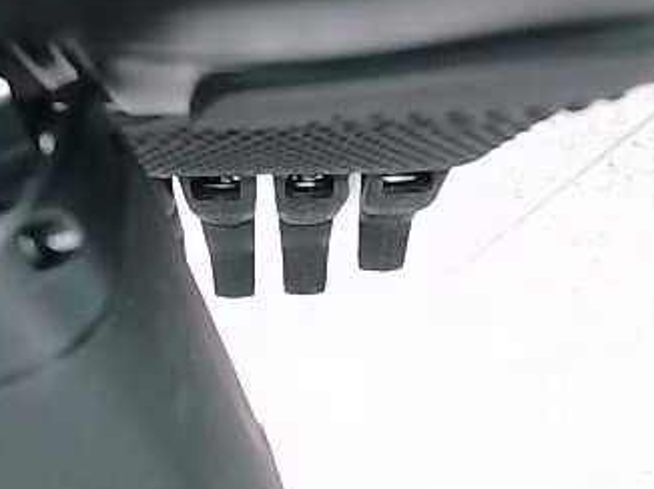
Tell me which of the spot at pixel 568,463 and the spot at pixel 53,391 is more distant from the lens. Probably the spot at pixel 568,463.
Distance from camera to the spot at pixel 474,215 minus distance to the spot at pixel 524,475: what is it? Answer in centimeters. 10.2 cm behind.
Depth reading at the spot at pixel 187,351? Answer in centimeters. About 6.0 cm.
